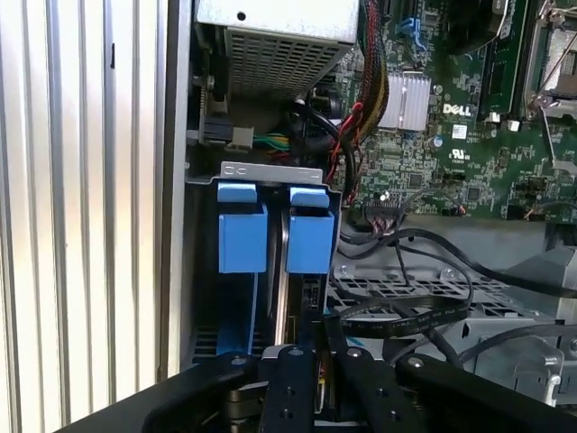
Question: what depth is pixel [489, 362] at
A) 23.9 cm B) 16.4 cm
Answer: A) 23.9 cm

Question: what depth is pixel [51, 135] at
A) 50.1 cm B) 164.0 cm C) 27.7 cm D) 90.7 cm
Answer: C) 27.7 cm

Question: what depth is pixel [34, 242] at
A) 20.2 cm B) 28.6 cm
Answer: B) 28.6 cm

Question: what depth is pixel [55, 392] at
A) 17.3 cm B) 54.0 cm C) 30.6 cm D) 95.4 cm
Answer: C) 30.6 cm

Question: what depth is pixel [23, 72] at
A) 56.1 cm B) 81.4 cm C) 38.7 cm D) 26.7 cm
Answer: D) 26.7 cm

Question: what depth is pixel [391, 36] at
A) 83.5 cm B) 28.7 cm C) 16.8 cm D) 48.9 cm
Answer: B) 28.7 cm

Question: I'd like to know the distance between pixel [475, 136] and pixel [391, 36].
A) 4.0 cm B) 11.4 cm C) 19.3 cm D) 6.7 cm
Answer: B) 11.4 cm

